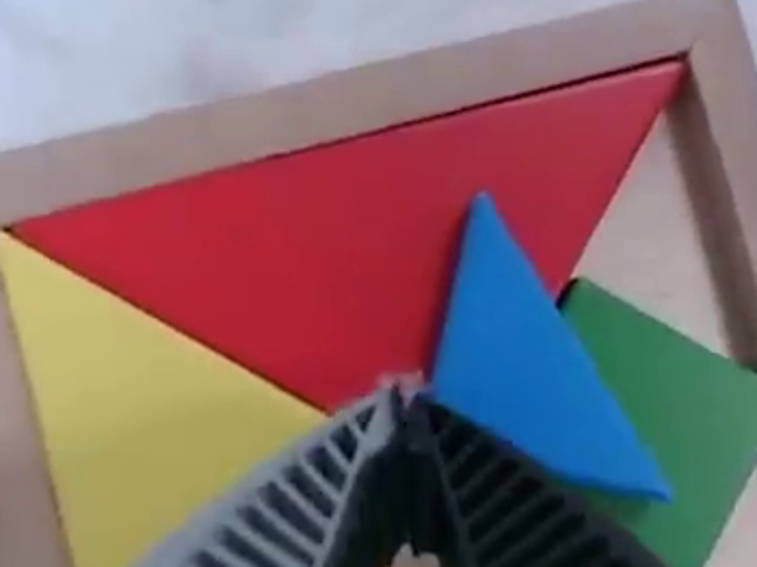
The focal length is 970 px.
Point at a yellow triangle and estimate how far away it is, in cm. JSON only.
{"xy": [150, 420], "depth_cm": 12.2}
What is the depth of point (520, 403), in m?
0.126
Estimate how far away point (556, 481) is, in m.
0.105
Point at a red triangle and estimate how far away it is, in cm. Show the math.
Position in the image: (303, 260)
Opposite edges: (346, 141), (402, 370)
Span in pixels = √((402 − 346)² + (370 − 141)²) = 236 px
True span ≈ 3.1 cm
Depth = focal length × true span ÷ span in pixels = 970 × 3.1 ÷ 236 = 12.7 cm
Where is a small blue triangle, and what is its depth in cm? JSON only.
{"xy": [511, 368], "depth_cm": 12.7}
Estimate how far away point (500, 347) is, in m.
0.127
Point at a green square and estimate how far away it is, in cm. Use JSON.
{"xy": [704, 412], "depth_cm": 13.2}
